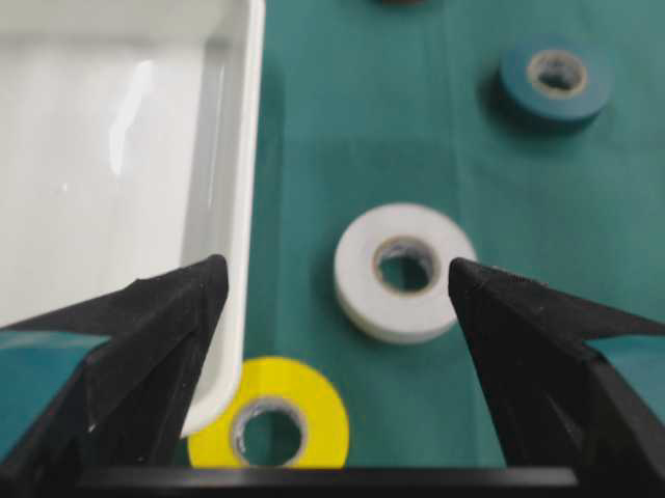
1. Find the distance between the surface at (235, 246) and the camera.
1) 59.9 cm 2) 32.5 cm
2)
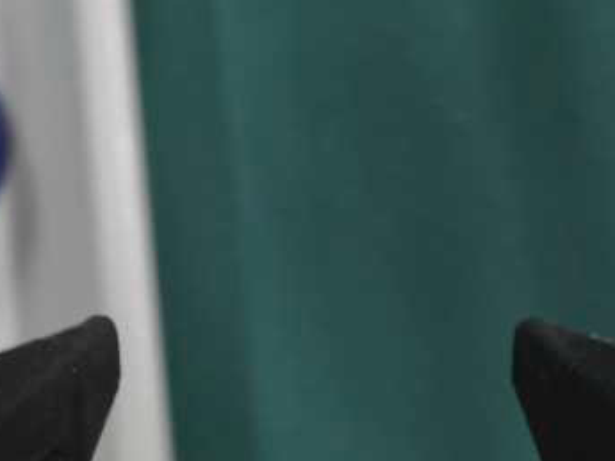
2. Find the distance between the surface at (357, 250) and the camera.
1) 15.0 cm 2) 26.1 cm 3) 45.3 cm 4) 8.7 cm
2)
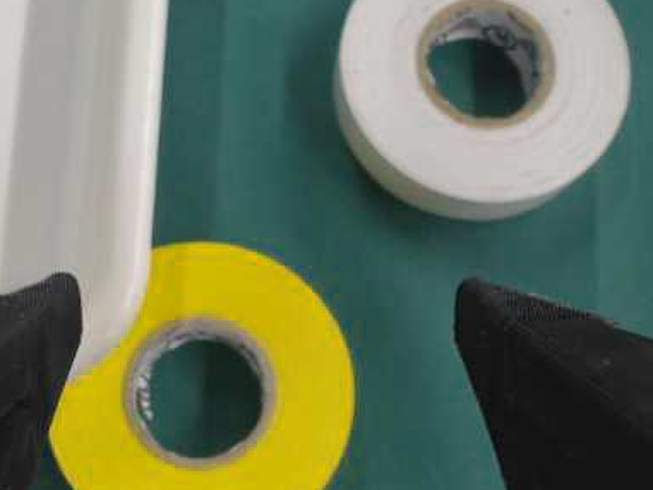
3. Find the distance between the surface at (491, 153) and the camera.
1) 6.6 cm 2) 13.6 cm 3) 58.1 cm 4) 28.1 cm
4)
